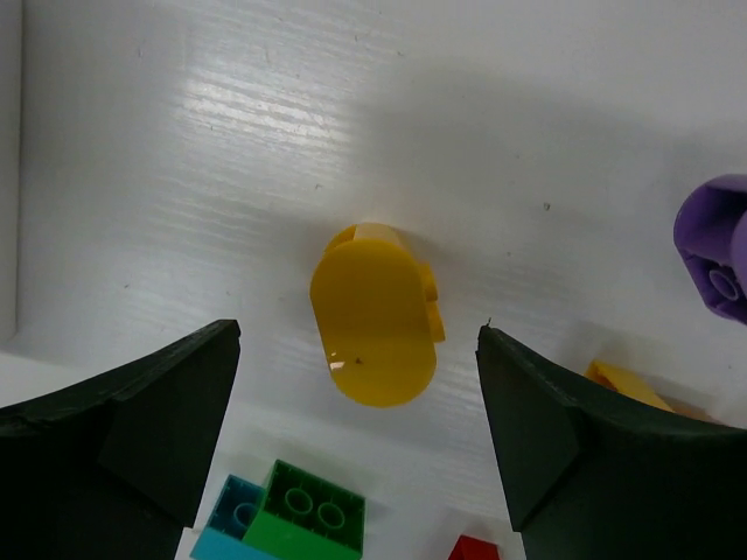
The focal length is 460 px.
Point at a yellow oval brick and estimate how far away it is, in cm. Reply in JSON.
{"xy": [374, 315], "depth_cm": 15.8}
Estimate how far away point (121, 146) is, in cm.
17.4
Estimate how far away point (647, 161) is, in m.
0.172
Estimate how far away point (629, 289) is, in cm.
18.7
